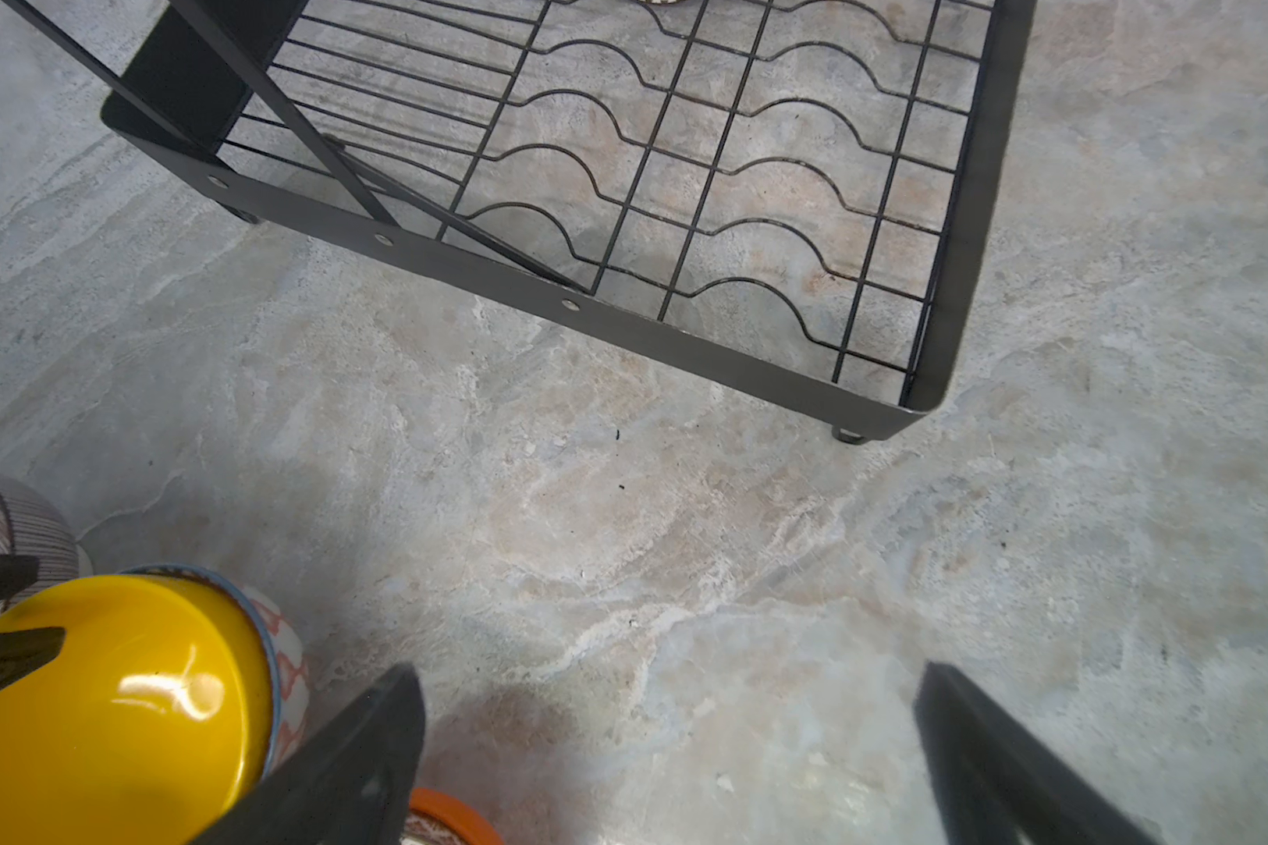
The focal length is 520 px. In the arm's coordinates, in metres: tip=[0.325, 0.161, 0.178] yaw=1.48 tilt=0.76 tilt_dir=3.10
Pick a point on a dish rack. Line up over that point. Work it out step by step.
Dish rack: at (708, 177)
Going straight down, the gripper lands at: (681, 610)
Error right in the picture ≈ 0.018 m
Error up in the picture ≈ 0.214 m
Picture right, in the arm's axes = (cos(yaw), sin(yaw)) = (cos(1.48), sin(1.48)) = (0.091, 0.996)
Picture up, in the arm's axes = (-sin(yaw), cos(yaw)) = (-0.996, 0.091)
Move = error right · picture right + error up · picture up = 0.018 · (0.091, 0.996) + 0.214 · (-0.996, 0.091) = (-0.212, 0.037) m
Target = tip + move = (0.325, 0.161) + (-0.212, 0.037) = (0.113, 0.198) m
Distance to move = √((-0.212)² + 0.037²) = 0.215 m
Already lined up (within 0.02 m)? 0.215 ≥ 0.02, so no
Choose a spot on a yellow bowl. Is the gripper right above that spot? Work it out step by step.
Yellow bowl: at (115, 750)
Going straight down, the gripper lands at: (681, 610)
Error right in the picture ≈ -0.217 m
Error up in the picture ≈ -0.043 m
Picture right, in the arm's axes = (cos(yaw), sin(yaw)) = (cos(1.48), sin(1.48)) = (0.091, 0.996)
Picture up, in the arm's axes = (-sin(yaw), cos(yaw)) = (-0.996, 0.091)
Move = error right · picture right + error up · picture up = -0.217 · (0.091, 0.996) + (-0.043) · (-0.996, 0.091) = (0.023, -0.220) m
Target = tip + move = (0.325, 0.161) + (0.023, -0.220) = (0.348, -0.059) m
Distance to move = √(0.023² + (-0.220)²) = 0.221 m
Lined up (within 0.02 m)? 0.221 ≥ 0.02, so no
